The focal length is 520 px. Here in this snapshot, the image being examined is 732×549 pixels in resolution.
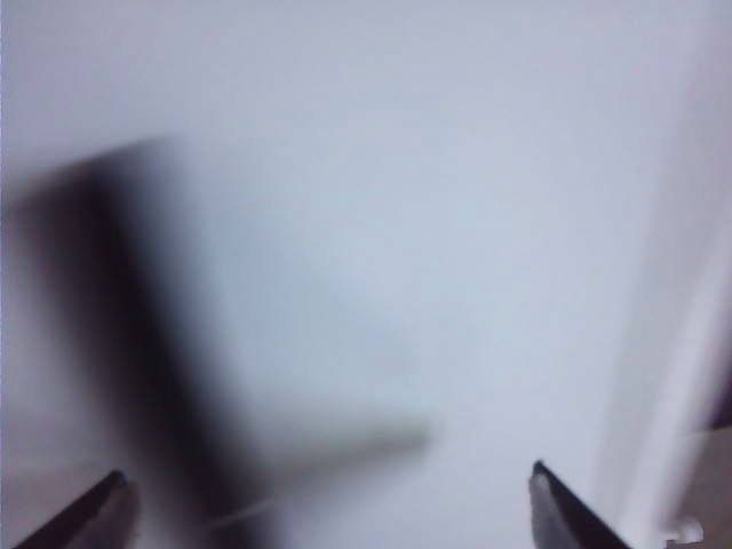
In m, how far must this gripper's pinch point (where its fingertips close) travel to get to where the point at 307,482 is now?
0.045

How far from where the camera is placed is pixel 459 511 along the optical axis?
0.510 feet

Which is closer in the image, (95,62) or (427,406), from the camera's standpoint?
(95,62)

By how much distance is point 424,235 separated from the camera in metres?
0.104

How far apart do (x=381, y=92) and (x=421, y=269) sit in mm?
37

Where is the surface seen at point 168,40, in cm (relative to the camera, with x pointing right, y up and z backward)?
(-3.1, 3.5, -7.8)

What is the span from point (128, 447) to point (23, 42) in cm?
8.6

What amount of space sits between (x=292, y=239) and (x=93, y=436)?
66 millimetres

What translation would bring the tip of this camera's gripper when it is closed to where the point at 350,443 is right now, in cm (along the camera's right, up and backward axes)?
(0.3, -0.5, -3.7)

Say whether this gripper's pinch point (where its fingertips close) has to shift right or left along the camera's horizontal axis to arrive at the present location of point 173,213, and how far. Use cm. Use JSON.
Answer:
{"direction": "left", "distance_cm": 2.7}

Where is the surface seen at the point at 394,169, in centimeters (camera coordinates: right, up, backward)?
(0.3, 2.0, -9.6)

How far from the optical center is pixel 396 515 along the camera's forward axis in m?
0.151

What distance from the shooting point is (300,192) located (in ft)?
0.312

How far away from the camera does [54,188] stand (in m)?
0.087

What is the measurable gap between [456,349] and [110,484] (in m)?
0.074

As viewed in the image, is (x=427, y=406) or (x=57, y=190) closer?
(x=57, y=190)

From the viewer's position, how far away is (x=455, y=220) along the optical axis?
4.10 inches

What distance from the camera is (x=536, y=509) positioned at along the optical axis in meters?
0.089

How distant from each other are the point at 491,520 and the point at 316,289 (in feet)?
0.336

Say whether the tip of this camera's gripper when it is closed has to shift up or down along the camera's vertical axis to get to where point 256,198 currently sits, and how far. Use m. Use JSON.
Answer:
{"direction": "up", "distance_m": 0.052}

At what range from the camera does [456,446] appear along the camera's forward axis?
140 mm

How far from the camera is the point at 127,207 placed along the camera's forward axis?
9.1 cm

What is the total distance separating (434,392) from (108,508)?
0.073m

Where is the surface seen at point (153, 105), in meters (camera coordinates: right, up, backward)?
(-0.035, 0.027, -0.083)

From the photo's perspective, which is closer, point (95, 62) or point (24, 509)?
point (95, 62)
